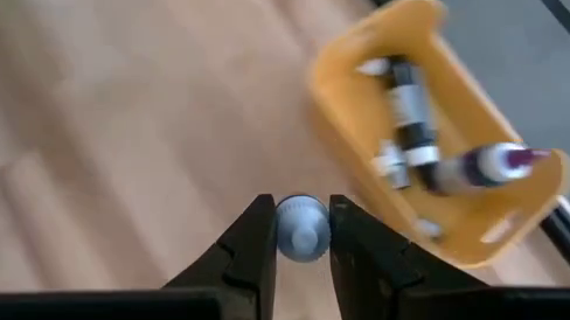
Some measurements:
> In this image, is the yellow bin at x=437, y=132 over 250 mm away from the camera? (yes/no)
Yes
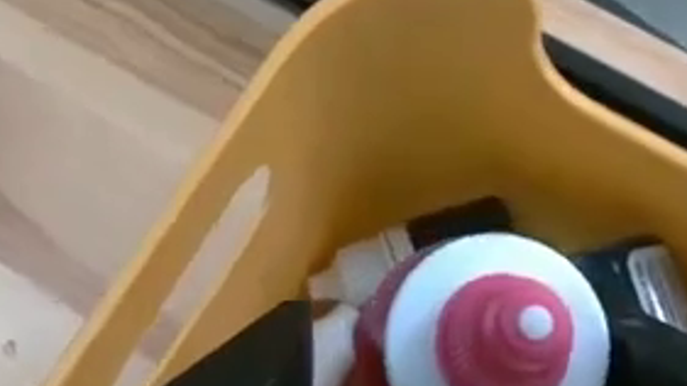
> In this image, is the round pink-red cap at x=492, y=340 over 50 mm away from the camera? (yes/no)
Yes
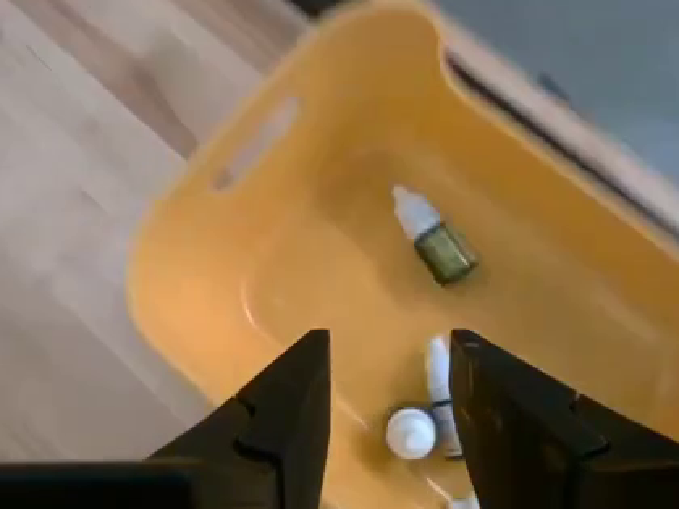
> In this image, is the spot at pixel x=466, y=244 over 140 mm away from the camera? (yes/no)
Yes
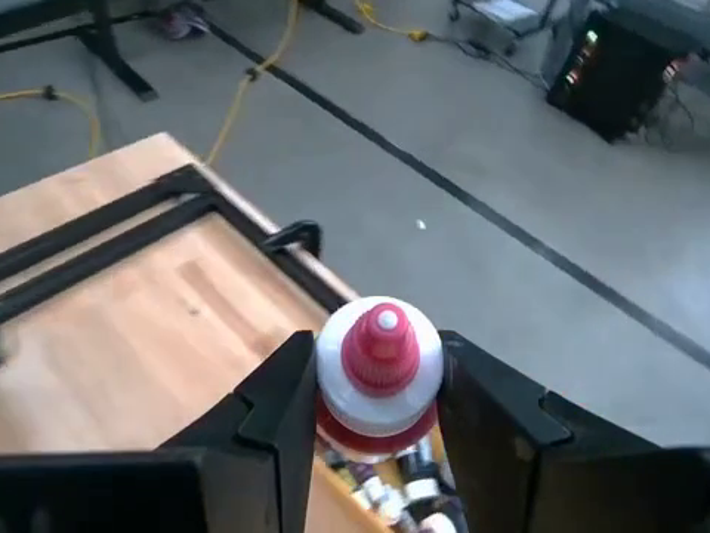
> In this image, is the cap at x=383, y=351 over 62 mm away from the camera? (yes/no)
Yes
